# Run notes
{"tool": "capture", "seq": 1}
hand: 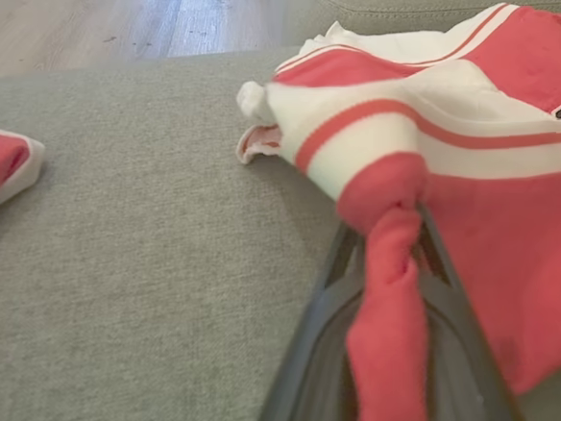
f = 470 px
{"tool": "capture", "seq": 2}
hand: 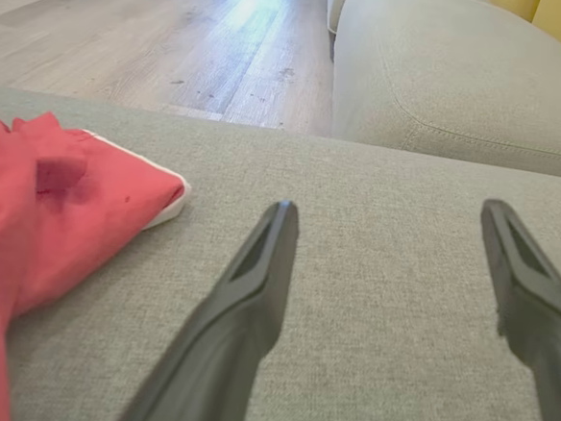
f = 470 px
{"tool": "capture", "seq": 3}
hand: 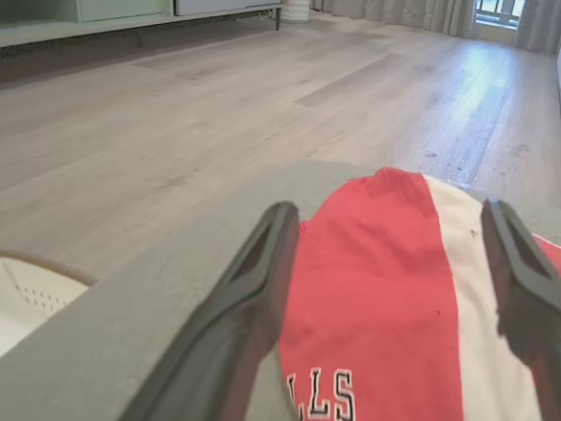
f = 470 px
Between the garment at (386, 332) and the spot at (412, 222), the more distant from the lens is the spot at (412, 222).
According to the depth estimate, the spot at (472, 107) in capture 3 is 72 in from the camera.
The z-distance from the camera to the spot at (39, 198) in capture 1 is 8 in.
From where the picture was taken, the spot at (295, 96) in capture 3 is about 71 in away.
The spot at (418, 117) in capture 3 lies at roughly 66 in from the camera.
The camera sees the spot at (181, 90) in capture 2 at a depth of 50 in.
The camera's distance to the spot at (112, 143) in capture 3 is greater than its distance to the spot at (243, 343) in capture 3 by 52 in.
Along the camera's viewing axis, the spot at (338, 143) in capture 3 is 56 in out.
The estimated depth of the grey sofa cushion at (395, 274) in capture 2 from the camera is 9 in.
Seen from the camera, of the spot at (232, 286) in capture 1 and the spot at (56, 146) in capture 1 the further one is the spot at (56, 146) in capture 1.
